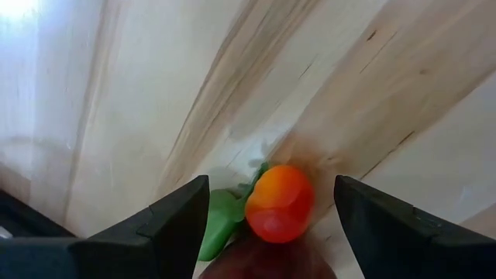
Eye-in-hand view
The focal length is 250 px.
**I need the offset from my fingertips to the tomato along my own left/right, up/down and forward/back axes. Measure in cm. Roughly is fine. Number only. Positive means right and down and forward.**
[0, 0, -1]

